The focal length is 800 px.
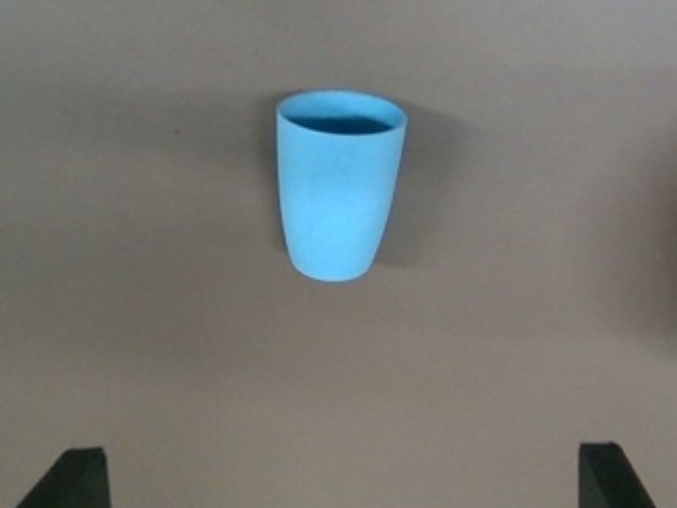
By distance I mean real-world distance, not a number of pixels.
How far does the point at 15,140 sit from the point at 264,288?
0.20m

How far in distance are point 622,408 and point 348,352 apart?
20.3 centimetres

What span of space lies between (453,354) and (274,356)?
13.1cm

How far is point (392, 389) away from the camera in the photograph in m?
0.60

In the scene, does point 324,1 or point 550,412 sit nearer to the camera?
point 324,1

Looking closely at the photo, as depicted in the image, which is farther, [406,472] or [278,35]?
[406,472]

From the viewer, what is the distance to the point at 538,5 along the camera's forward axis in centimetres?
46.3

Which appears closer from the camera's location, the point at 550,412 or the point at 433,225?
the point at 433,225

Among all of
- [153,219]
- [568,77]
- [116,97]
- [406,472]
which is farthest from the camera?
[406,472]

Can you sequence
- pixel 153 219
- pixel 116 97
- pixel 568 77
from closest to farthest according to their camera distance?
pixel 568 77 → pixel 116 97 → pixel 153 219

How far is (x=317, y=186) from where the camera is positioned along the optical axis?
0.47 metres

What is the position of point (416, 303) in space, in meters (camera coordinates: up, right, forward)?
(-0.034, 0.056, 0.564)

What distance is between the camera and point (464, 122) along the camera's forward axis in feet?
1.65

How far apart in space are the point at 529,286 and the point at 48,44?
0.36m

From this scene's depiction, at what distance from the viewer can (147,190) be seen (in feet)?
1.82

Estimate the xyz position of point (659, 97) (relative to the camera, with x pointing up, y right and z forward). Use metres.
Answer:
(0.097, 0.201, 0.476)

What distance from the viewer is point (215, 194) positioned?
0.55 meters

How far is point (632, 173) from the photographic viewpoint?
0.50m

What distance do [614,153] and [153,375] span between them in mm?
372

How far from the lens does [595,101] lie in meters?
0.48

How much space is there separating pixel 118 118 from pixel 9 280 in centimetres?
15.8

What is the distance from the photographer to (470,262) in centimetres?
54.5

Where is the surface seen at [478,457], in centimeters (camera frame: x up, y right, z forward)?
(-15.2, 10.6, 61.3)
